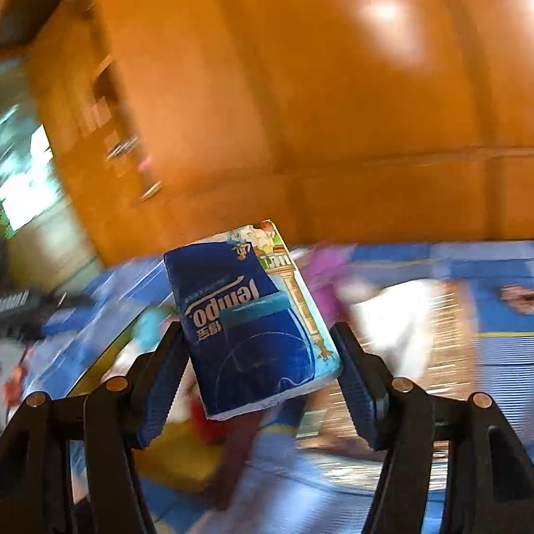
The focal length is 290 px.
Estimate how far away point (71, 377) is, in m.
0.43
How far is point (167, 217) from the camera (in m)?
0.79
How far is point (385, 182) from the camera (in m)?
0.47
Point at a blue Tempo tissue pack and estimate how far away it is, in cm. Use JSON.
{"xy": [260, 344], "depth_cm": 10.6}
